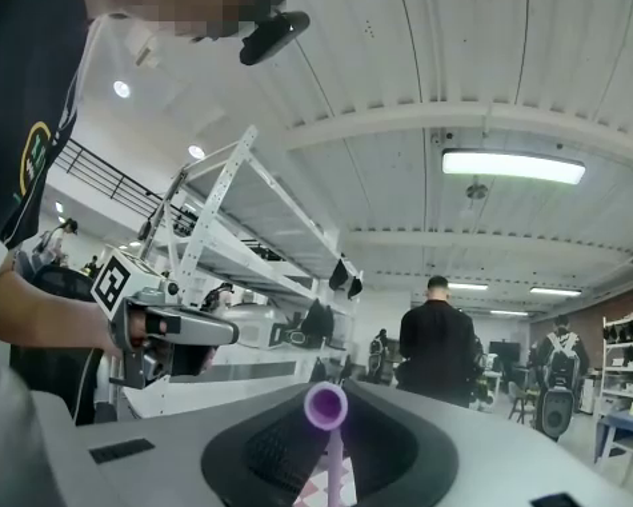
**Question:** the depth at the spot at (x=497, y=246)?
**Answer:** 2270 mm

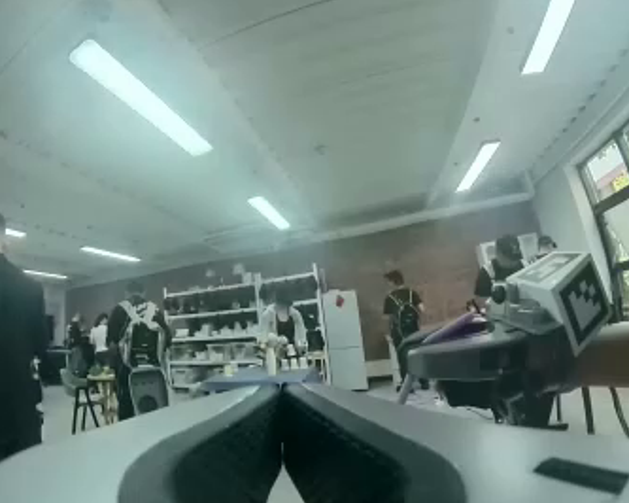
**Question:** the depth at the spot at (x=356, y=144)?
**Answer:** 3049 mm

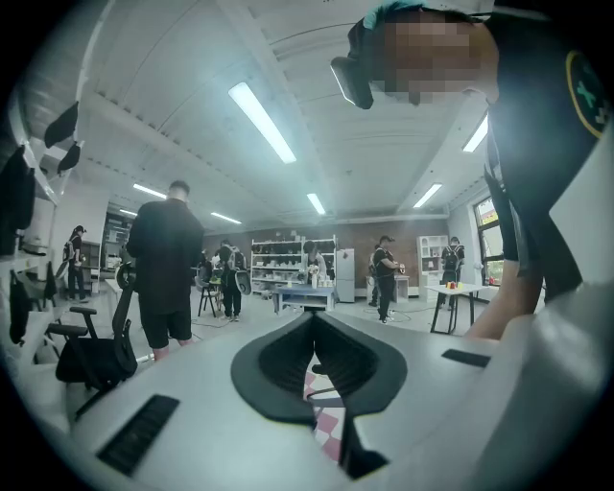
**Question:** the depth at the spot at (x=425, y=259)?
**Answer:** 3851 mm

